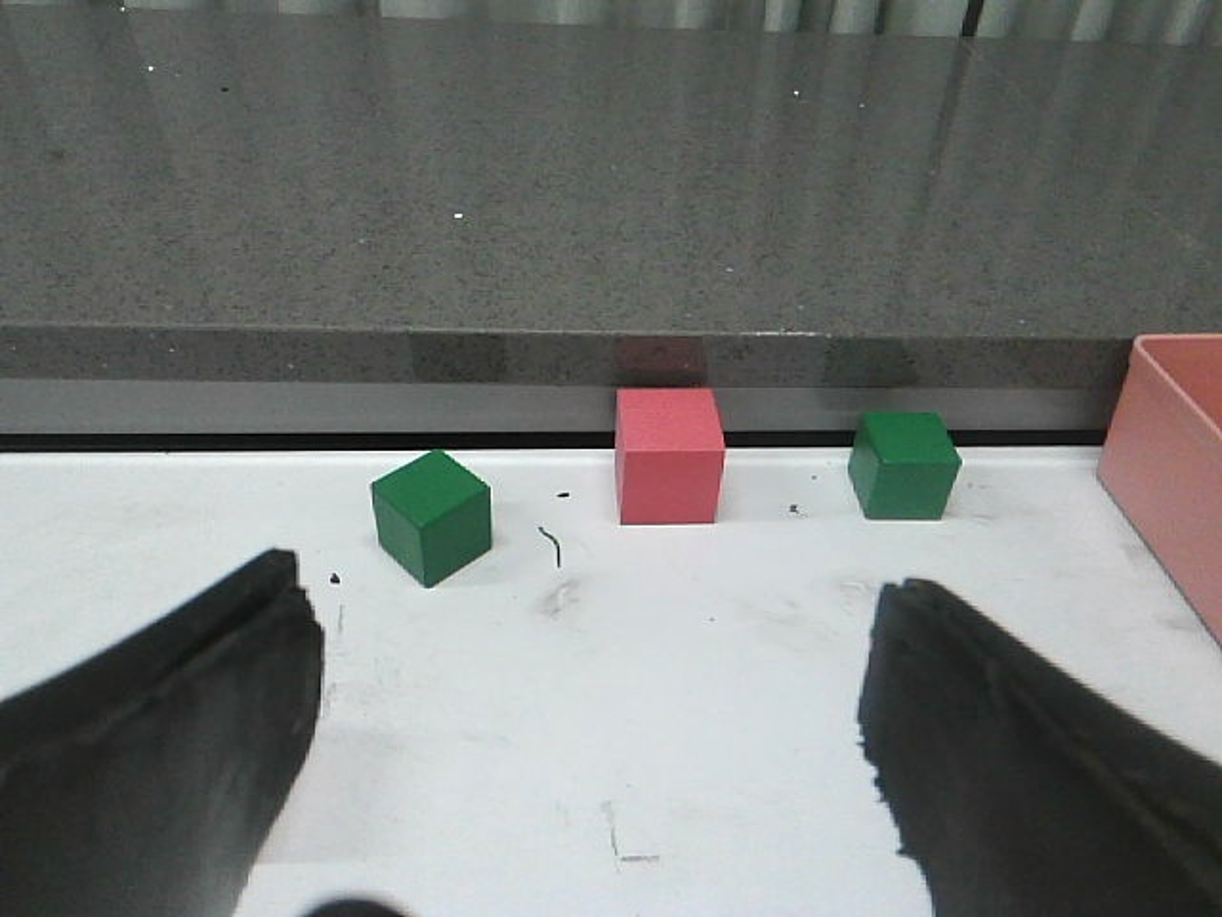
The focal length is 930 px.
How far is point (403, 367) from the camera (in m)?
0.583
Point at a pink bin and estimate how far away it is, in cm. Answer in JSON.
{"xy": [1159, 467], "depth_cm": 55.4}
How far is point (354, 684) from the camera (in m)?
0.477
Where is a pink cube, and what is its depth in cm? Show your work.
Pixel: (669, 428)
Edges: (670, 390), (670, 522)
Size in the image = 522 - 390 = 132 px
True size ≈ 8.1 cm
Depth = focal length · true size / size in the image = 930 · 8.1 / 132 = 57.1 cm
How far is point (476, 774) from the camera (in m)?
0.440
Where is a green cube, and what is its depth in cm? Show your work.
Pixel: (430, 505)
Edges: (405, 467), (463, 564)
Size in the image = √((463 - 405)² + (564 - 467)²) = 113 px
True size ≈ 6.4 cm
Depth = focal length · true size / size in the image = 930 · 6.4 / 113 = 52.7 cm
